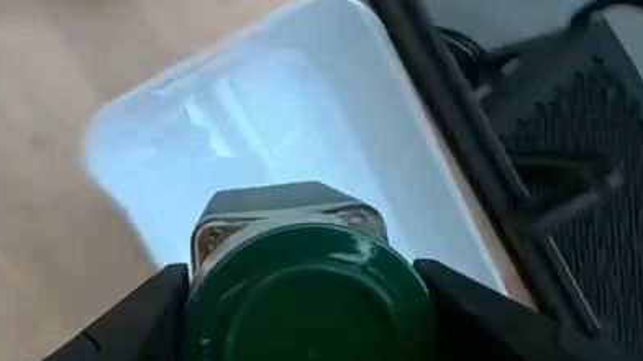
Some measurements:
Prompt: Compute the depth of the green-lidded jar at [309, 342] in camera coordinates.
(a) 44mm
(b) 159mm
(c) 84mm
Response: (c)

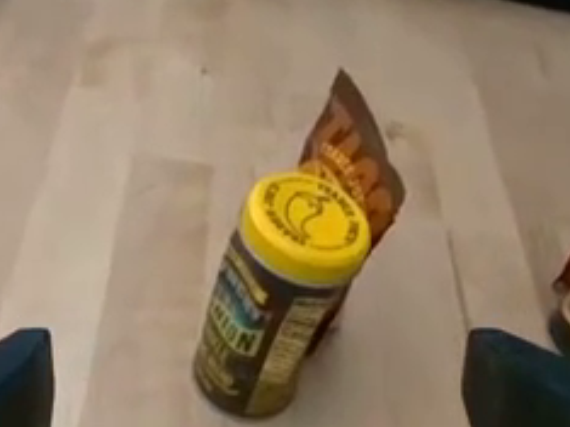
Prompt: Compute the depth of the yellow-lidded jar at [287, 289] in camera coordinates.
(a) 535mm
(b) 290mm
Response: (b)

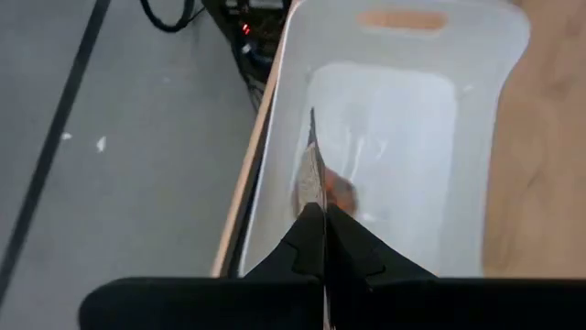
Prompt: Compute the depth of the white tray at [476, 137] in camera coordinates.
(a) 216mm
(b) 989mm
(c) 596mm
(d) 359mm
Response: (a)

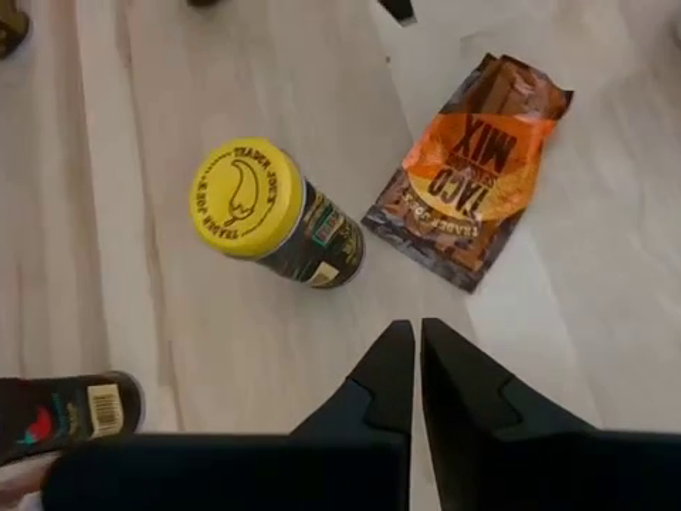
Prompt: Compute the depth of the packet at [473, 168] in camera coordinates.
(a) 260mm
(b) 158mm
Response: (a)

